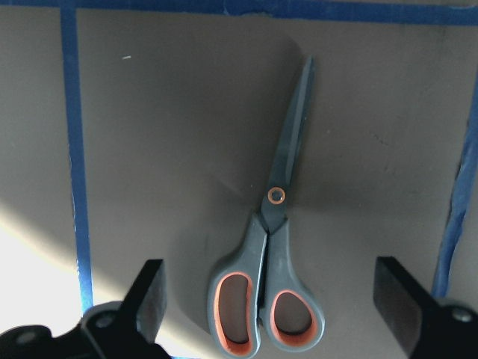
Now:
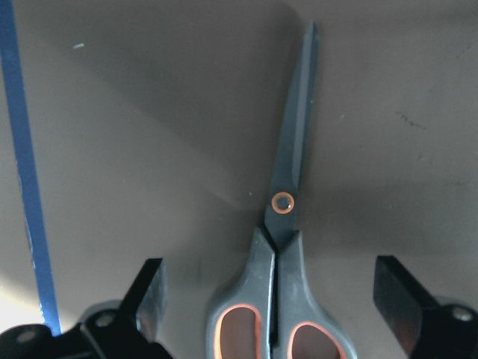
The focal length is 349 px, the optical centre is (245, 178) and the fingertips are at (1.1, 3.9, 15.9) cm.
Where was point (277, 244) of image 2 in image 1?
[269, 227]
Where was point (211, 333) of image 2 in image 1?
[212, 293]
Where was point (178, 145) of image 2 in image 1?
[198, 143]
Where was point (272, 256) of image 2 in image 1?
[265, 237]
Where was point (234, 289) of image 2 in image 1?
[233, 260]
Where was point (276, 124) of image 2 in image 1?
[276, 133]
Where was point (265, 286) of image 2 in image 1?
[257, 260]
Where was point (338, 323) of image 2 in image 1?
[312, 293]
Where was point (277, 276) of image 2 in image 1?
[267, 252]
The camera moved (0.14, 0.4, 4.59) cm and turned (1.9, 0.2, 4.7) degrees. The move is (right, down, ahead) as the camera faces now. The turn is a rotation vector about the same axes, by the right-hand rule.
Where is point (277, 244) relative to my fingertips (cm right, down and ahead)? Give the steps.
In image 1: (269, 227)
Lens distortion: small
Corrected for the turn = (269, 227) rotated by (-1.9, -0.2, -4.7) degrees = (272, 237)
Shift in y = 237 - 244 = -7 px, too small to triangulate
Depth by eye: about 16.8 cm
Right of the camera = (x - centre x) * depth / focal length = (277 - 245) * 16.8 / 349 = 1.5 cm
Down from the camera = (y - centre y) * depth / focal length = (244 - 178) * 16.8 / 349 = 3.2 cm
Offset = (right, down, depth) - fingertips = (1.5, 3.2, 16.8) - (1.1, 3.9, 15.9) = (0.4, -0.7, 0.9) cm
Between the fingers? maybe
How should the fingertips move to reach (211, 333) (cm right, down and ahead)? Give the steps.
In image 1: (212, 293)
Lens distortion: small
Corrected for the turn = (212, 293) rotated by (-1.9, -0.2, -4.7) degrees = (221, 308)
Shift in y = 308 - 333 = -25 px
Pixels from centre = 308 - 178 = 130 px
Depth = (focal length * move down - pixels from centre * move ahead) / shift = (349 * 0.4 - 130 * 4.59) / (-25) = (139.6 - 596.7) / (-25) = -457.1 / (-25) = 18.3 cm
Right of the camera = (x - centre x) * depth / focal length = (211 - 245) * 18.3 / 349 = -1.8 cm
Down from the camera = (y - centre y) * depth / focal length = (333 - 178) * 18.3 / 349 = 8.1 cm
Offset = (right, down, depth) - fingertips = (-1.8, 8.1, 18.3) - (1.1, 3.9, 15.9) = (-2.9, 4.2, 2.4) cm
Between the fingers? no
